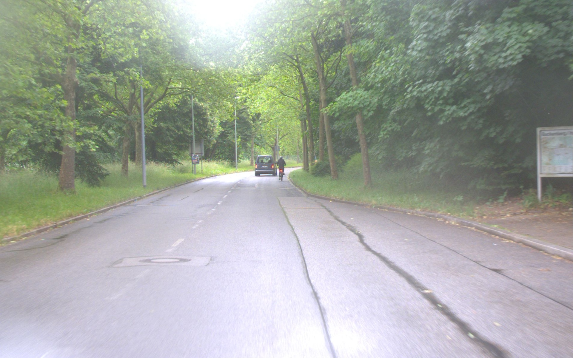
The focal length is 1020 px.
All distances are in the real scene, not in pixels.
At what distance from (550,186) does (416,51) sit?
4.83m

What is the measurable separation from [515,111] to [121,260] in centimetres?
1249

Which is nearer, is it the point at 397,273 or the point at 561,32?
the point at 397,273

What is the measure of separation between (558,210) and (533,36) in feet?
14.2

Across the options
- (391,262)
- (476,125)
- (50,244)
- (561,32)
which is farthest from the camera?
(476,125)

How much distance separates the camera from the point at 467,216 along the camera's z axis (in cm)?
2385

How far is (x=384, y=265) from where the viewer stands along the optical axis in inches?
597

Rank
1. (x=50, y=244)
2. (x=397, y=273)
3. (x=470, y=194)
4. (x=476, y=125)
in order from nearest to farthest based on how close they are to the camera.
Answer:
(x=397, y=273) < (x=50, y=244) < (x=476, y=125) < (x=470, y=194)

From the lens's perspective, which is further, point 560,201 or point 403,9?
point 403,9

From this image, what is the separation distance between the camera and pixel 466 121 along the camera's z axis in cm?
2500

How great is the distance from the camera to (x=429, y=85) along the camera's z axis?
27839mm

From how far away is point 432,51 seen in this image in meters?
25.2

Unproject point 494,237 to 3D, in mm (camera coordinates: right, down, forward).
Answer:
(3928, 1154, 19146)

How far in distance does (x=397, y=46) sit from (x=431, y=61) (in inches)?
203

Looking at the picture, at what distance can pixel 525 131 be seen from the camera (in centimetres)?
2437

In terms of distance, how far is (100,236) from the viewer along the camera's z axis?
21.1 metres

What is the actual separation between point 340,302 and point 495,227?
9.97 m

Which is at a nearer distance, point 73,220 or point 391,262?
point 391,262

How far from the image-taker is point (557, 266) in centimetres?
1416

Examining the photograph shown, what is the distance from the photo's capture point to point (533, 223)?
21.0 metres

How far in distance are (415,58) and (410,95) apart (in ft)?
4.07

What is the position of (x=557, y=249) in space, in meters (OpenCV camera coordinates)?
(4.26, 1.14, 15.94)

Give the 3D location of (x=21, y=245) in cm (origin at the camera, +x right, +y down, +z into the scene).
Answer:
(-497, 132, 1937)
